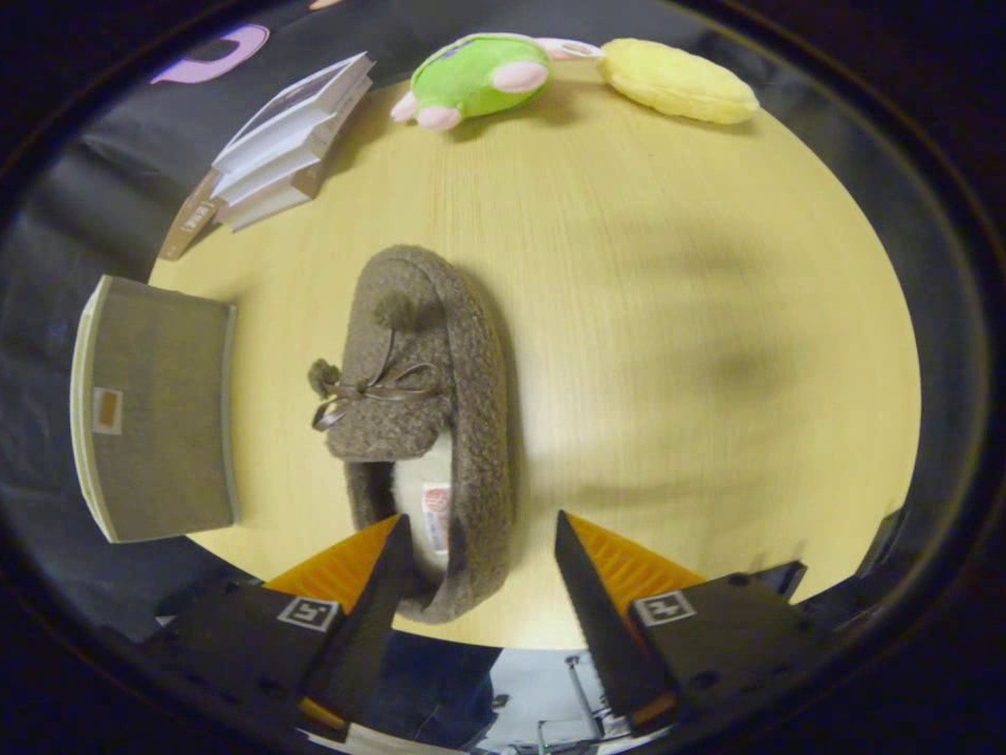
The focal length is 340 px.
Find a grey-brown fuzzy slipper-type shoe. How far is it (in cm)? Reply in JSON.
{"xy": [412, 415], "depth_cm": 15.0}
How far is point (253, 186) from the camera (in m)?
0.254
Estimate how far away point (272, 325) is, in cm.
27.8
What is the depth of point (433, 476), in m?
0.188
